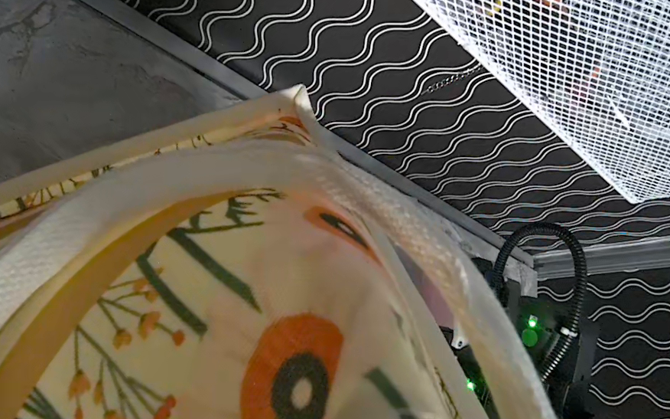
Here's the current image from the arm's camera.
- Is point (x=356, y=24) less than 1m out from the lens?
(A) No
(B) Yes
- (B) Yes
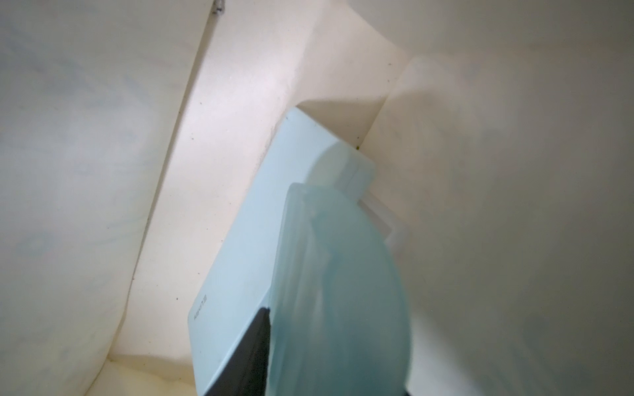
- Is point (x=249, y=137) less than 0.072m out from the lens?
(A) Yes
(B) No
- (B) No
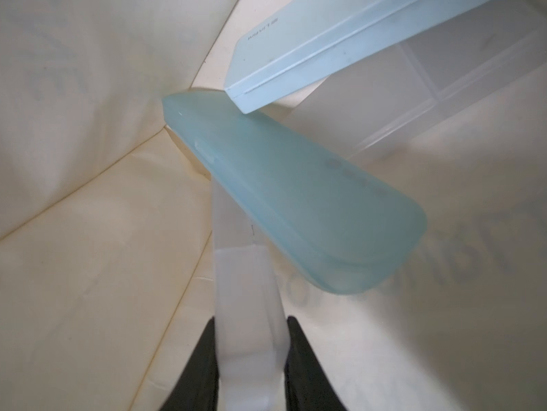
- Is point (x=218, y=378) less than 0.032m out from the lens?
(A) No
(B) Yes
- (A) No
